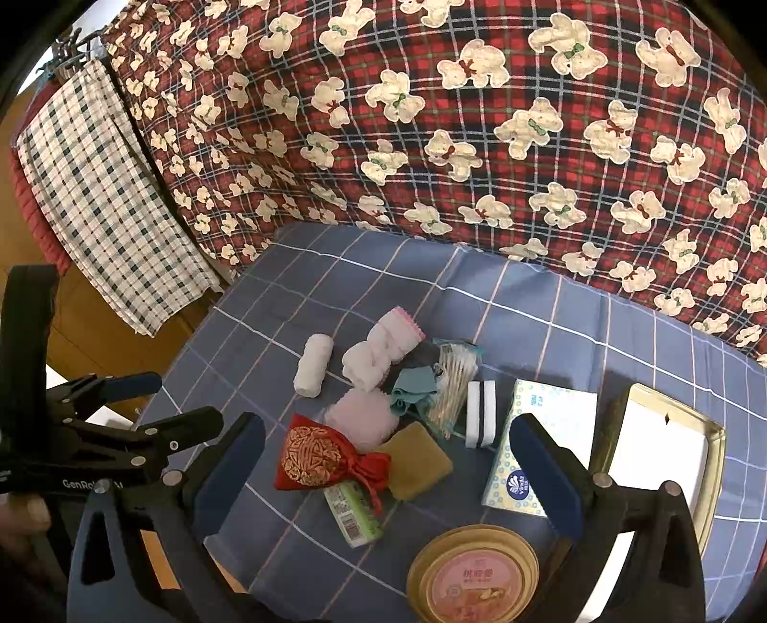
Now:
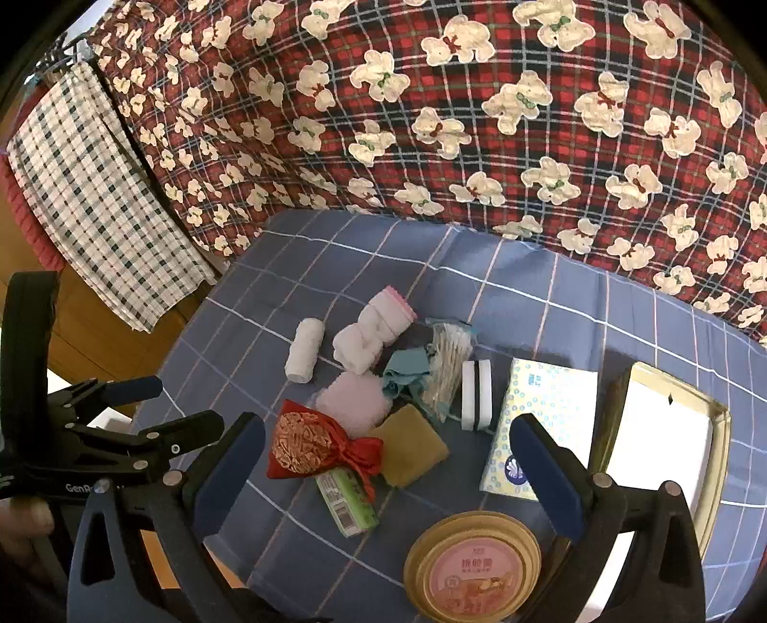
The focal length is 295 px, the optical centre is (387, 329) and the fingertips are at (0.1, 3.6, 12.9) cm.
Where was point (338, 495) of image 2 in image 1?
[346, 507]
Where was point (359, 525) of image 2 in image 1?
[365, 537]
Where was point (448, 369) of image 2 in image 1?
[454, 388]
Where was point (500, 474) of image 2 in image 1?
[502, 490]
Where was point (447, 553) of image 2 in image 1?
[450, 564]
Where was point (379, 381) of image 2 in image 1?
[387, 398]
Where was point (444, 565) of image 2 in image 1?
[446, 575]
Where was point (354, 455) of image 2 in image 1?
[363, 469]
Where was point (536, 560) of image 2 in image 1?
[534, 572]
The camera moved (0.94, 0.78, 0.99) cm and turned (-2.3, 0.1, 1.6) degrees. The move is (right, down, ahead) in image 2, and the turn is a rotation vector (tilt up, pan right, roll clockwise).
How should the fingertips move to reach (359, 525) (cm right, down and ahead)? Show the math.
In image 1: (365, 537)
Lens distortion: too large to triangulate
Depth by eye ≈ 21.1 cm
Right of the camera ≈ -2.4 cm
Down from the camera ≈ 16.8 cm
Offset = (right, down, depth) − fingertips = (-2.4, 16.8, 21.1) − (0.1, 3.6, 12.9) = (-2.5, 13.2, 8.2) cm
Between the fingers? no
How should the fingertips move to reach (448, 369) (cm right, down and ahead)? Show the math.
In image 1: (454, 388)
Lens distortion: small
With the camera's turn undone = (454, 388) rotated by (2.3, -0.1, -1.6) degrees = (454, 374)
Disparity in x = 454 − 448 = 6 px, too small to triangulate
Depth by eye ≈ 29.8 cm
Right of the camera ≈ 6.3 cm
Down from the camera ≈ 4.2 cm
Offset = (right, down, depth) − fingertips = (6.3, 4.2, 29.8) − (0.1, 3.6, 12.9) = (6.2, 0.6, 16.9) cm
Between the fingers? no
